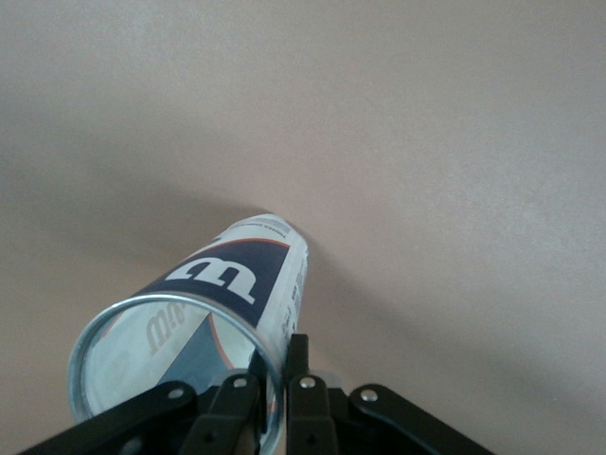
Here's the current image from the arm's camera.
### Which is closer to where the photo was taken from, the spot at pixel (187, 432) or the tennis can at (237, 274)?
The spot at pixel (187, 432).

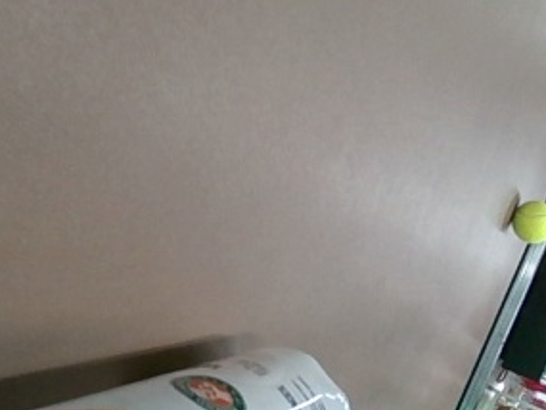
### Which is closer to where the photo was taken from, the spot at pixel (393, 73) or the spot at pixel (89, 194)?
The spot at pixel (89, 194).

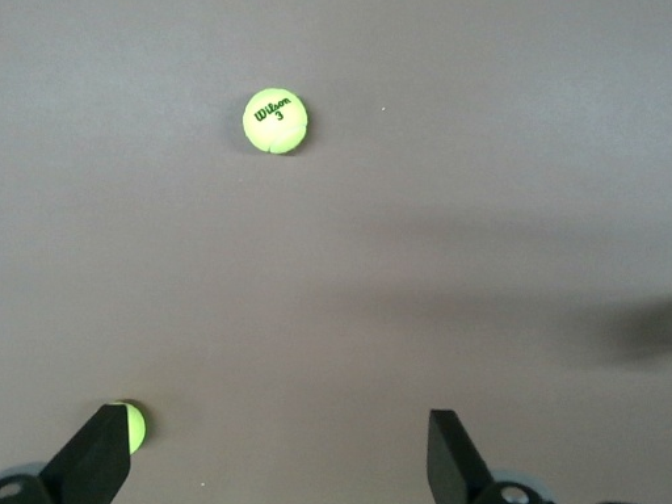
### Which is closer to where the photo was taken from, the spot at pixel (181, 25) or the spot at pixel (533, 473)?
The spot at pixel (181, 25).

